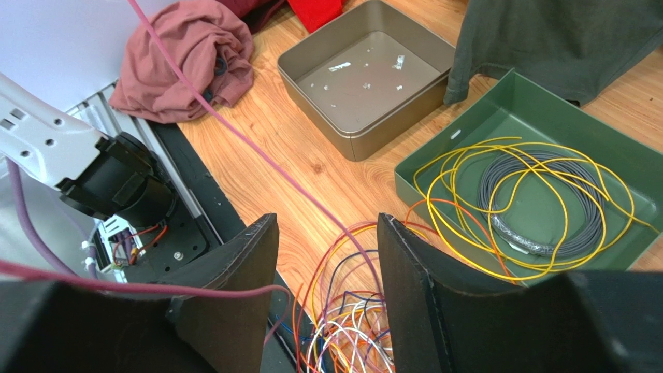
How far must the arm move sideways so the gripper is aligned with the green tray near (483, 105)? Right 7 inches
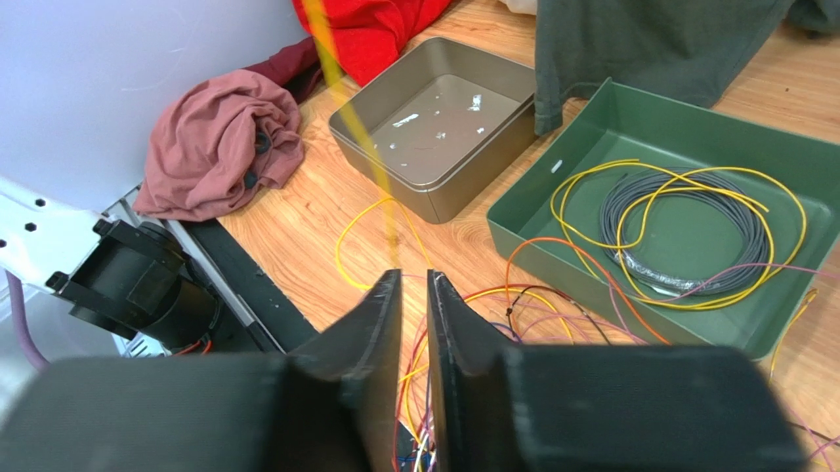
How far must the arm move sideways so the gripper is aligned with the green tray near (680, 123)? Right 9 inches
